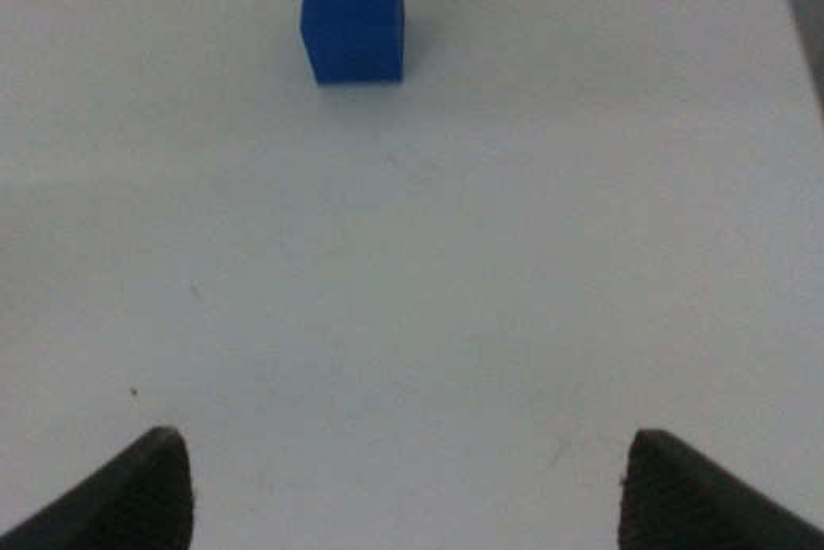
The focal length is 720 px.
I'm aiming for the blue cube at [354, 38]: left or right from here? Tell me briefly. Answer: To line up with the blue cube at [354, 38], the gripper must shift left.
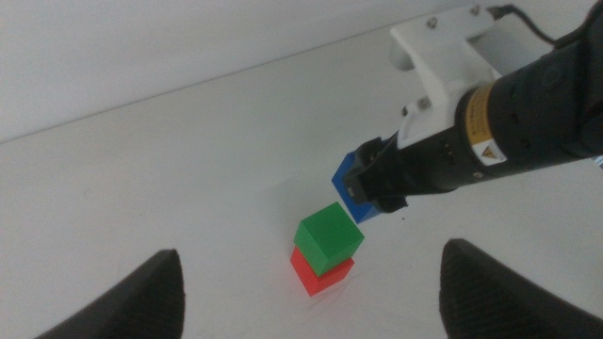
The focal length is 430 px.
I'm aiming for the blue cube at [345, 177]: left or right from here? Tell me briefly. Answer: To line up with the blue cube at [345, 177], the gripper must shift right.
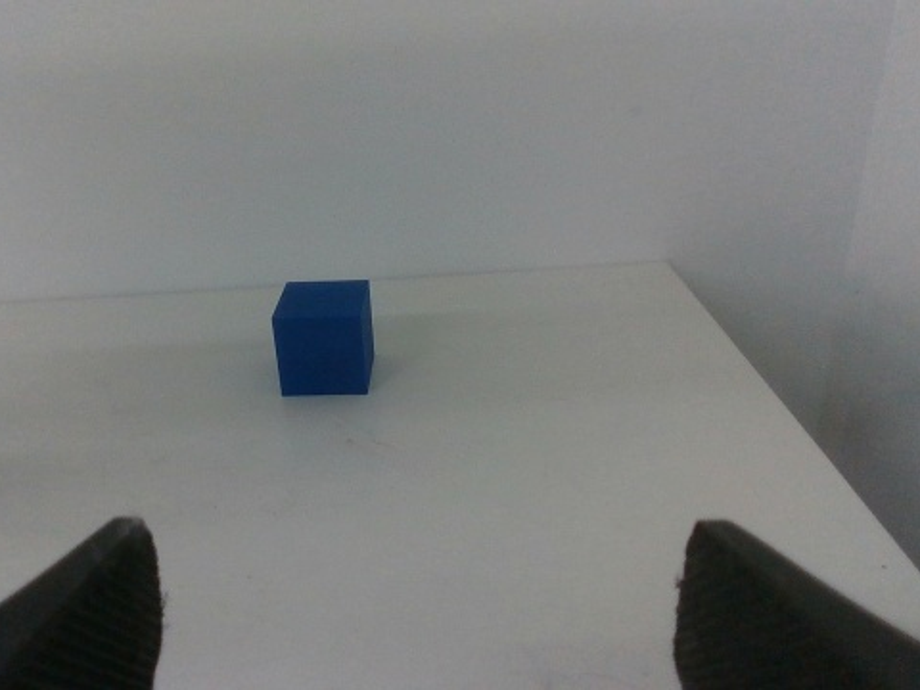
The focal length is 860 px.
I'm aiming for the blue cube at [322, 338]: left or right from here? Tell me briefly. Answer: To line up with the blue cube at [322, 338], the gripper must shift left.
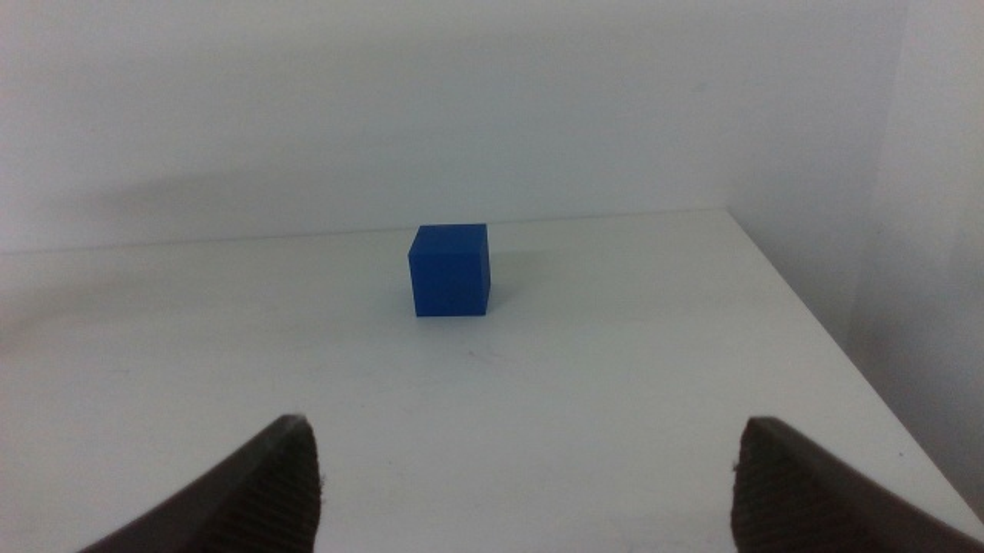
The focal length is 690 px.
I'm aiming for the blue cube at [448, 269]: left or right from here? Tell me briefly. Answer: To line up with the blue cube at [448, 269], the gripper must shift left.
